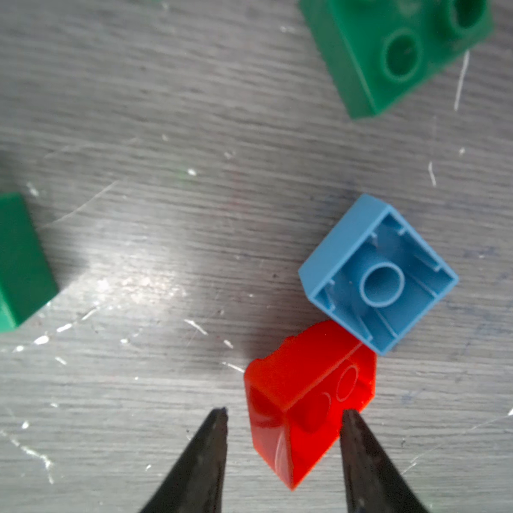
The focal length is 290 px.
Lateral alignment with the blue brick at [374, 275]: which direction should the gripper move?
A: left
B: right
B
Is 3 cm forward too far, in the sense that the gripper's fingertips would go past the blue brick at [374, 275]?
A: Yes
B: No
A
